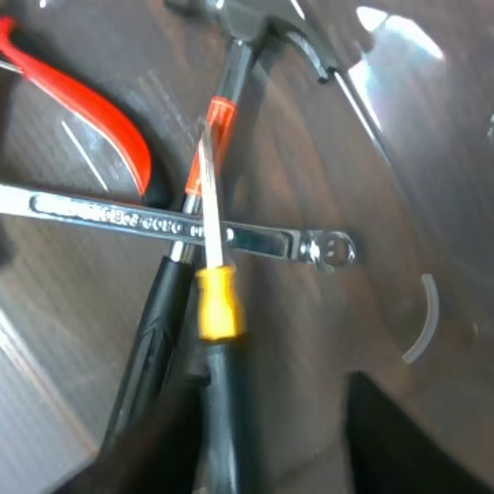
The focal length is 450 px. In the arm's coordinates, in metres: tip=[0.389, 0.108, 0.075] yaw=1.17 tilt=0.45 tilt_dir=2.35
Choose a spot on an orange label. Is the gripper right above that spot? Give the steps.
Orange label: at (222, 109)
Going straight down, the gripper lands at: (228, 327)
Error right in the image ≈ -0.005 m
Error up in the image ≈ 0.083 m
Image right, in the arm's axes = (cos(yaw), sin(yaw)) = (cos(1.17), sin(1.17)) = (0.390, 0.921)
Image up, in the arm's axes = (-sin(yaw), cos(yaw)) = (-0.921, 0.390)
Move = error right · image right + error up · image up = -0.005 · (0.390, 0.921) + 0.083 · (-0.921, 0.390) = (-0.078, 0.028) m
Goal = tip + move = (0.389, 0.108) + (-0.078, 0.028) = (0.311, 0.136) m
Distance to move = √((-0.078)² + 0.028²) = 0.083 m
Lined up (within 0.02 m)? 0.083 ≥ 0.02, so no
